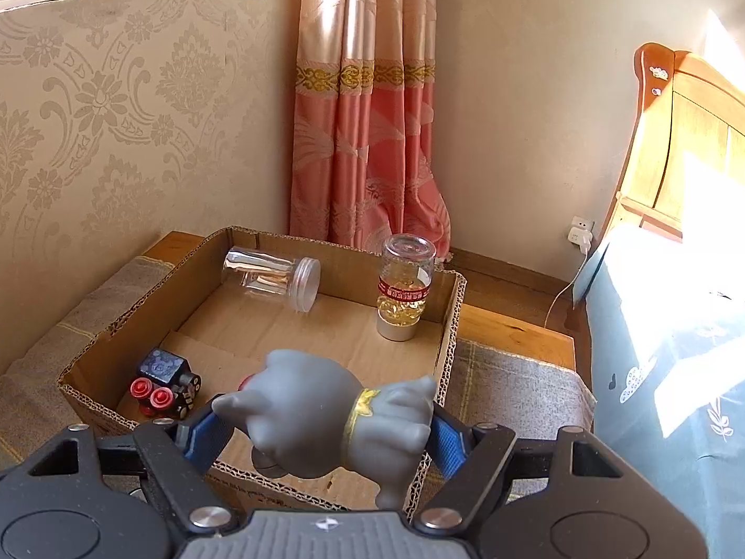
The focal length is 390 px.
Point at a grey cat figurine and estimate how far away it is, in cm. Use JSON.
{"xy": [309, 418], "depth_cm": 11.4}
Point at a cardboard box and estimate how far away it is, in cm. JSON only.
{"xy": [204, 319], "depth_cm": 37.6}
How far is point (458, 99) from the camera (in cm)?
109.0
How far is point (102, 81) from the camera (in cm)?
34.2
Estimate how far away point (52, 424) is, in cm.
28.2
